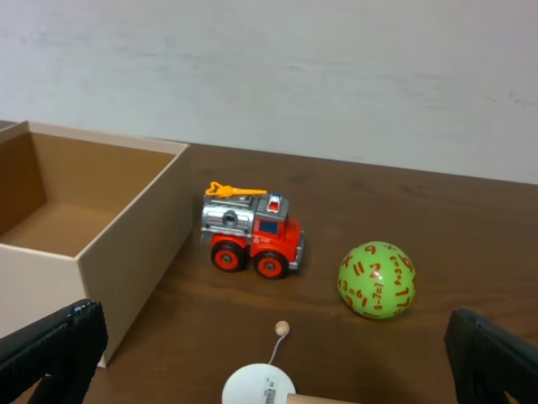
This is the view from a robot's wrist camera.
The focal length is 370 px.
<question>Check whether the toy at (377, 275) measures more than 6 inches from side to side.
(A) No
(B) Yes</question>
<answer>A</answer>
